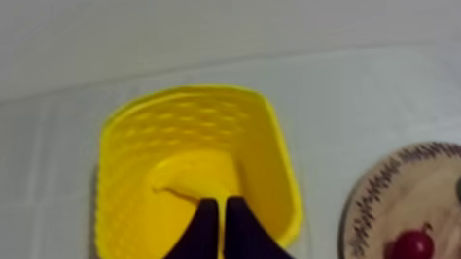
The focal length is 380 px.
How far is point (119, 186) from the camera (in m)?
0.421
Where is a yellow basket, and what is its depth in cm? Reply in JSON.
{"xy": [192, 141], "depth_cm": 50.0}
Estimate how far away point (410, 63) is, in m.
0.615
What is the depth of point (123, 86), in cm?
62.8
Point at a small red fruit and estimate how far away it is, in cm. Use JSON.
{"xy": [409, 256], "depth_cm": 36.6}
